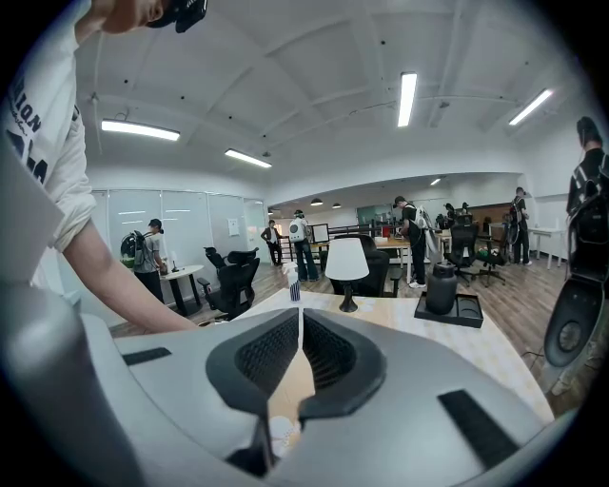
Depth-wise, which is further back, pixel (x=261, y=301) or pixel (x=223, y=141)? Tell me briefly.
Pixel (x=223, y=141) is farther.

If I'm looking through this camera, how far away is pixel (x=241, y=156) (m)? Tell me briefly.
Around 2.57m.

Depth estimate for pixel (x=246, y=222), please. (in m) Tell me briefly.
Somewhere near 4.14m.

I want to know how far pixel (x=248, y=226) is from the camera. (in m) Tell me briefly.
4.20m from the camera.

